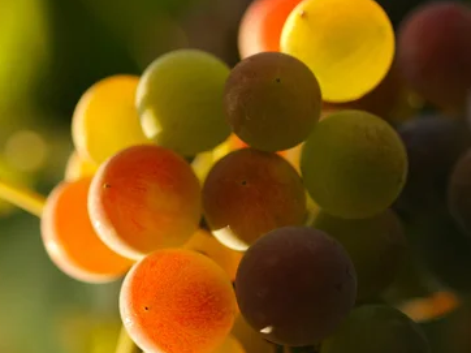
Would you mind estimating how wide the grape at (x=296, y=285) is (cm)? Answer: Approximately 1.5 centimeters.
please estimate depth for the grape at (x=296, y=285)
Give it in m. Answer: Estimated at 0.165 meters.
